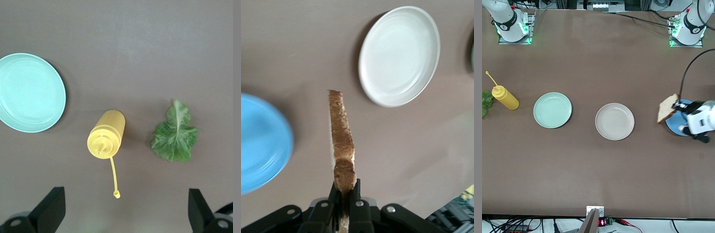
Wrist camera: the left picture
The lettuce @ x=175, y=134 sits 54.5 cm from the camera.
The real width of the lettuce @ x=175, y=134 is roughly 11.1 cm.
